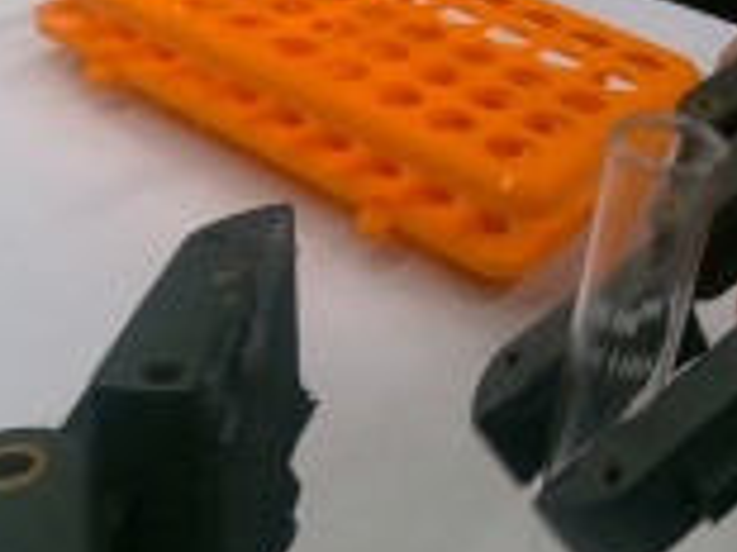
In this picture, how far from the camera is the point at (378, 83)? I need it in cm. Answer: 34.2 centimeters
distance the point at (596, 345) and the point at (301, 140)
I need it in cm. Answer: 23.5 centimeters
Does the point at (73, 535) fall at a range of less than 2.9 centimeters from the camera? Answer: nope
